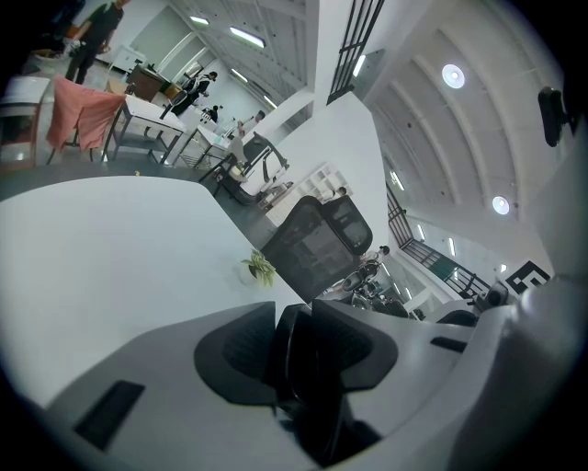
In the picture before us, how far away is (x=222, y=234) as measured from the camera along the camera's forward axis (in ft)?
1.181

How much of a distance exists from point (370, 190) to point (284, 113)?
2.652 meters

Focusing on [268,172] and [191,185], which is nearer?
[191,185]

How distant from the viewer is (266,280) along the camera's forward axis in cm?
30.6

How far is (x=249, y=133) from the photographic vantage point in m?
2.113

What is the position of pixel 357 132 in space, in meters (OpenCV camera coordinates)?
(1.622, -2.405, 2.815)

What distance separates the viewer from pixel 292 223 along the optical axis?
68.2cm

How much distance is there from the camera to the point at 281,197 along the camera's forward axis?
3074 mm

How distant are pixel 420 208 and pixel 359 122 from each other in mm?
5153

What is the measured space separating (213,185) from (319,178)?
226.4 centimetres

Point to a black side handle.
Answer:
(295, 322)

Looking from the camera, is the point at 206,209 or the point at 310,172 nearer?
the point at 206,209

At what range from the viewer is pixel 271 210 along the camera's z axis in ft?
10.101

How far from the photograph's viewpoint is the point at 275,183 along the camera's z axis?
3217 millimetres

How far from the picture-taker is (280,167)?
88.78 inches

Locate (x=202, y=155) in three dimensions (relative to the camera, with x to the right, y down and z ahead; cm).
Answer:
(-134.1, -114.1, 173.2)

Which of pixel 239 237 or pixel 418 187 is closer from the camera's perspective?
pixel 239 237

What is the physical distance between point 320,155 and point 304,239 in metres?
3.039
